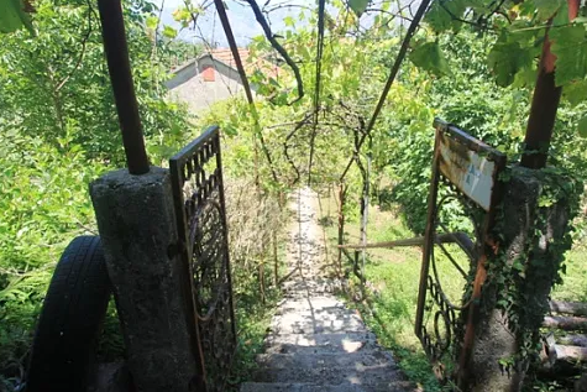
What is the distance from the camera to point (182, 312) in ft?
6.63

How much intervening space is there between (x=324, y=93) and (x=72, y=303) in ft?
10.3

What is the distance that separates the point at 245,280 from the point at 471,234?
497cm

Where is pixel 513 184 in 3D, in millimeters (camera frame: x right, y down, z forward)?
(1047, -53, 1808)

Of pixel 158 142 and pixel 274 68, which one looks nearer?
pixel 158 142

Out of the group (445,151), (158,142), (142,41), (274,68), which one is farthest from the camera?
(142,41)

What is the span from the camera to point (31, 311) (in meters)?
2.40

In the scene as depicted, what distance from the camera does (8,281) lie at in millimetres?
2654

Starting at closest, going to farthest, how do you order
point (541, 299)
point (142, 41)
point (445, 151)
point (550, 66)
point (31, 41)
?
1. point (550, 66)
2. point (541, 299)
3. point (445, 151)
4. point (31, 41)
5. point (142, 41)

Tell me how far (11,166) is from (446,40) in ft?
29.5

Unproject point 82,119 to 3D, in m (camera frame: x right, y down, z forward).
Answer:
(-3.94, -1.43, 7.70)

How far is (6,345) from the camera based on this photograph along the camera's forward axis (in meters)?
2.10

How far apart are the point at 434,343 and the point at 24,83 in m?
7.27

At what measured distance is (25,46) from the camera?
6444 millimetres

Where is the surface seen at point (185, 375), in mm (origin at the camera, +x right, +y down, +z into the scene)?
(-572, 966, 2149)

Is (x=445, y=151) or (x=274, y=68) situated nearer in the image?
(x=445, y=151)

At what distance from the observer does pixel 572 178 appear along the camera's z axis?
1778 millimetres

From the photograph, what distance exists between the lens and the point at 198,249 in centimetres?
225

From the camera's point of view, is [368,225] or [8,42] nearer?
[8,42]

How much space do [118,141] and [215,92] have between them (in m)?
16.1

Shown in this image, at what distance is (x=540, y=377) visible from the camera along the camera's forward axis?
2.30 m

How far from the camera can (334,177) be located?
6495mm

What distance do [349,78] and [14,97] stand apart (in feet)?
20.9
